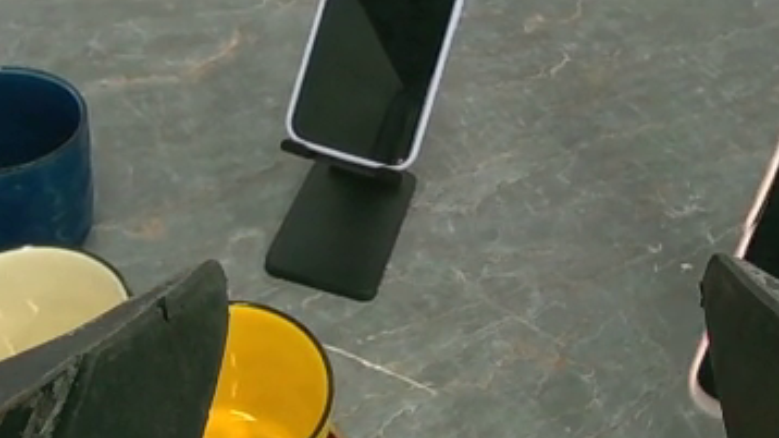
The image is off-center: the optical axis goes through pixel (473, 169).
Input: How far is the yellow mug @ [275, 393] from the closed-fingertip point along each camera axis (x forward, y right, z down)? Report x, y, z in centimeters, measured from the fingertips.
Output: [25.5, -9.2, 8.8]
